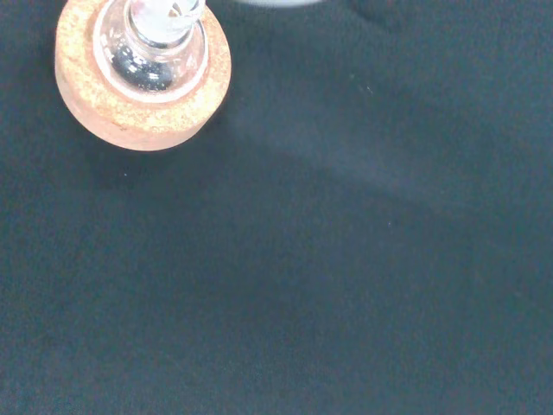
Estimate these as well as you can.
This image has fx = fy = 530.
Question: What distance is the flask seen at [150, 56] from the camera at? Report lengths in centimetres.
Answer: 23.2 cm

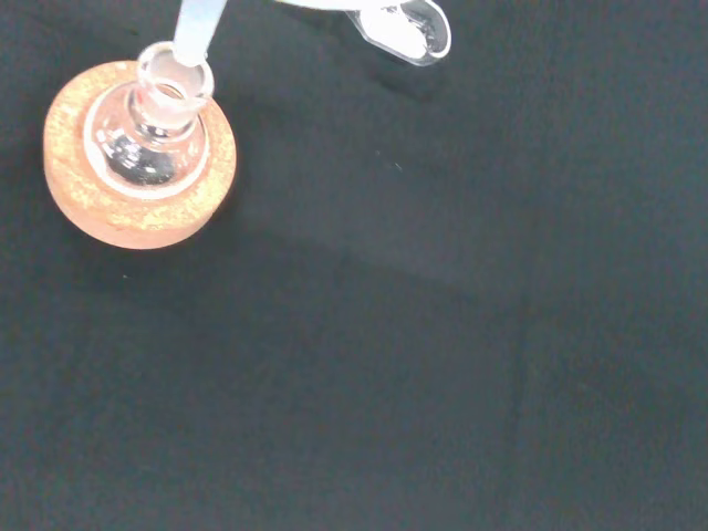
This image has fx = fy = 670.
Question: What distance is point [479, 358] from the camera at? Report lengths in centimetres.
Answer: 37.8 cm

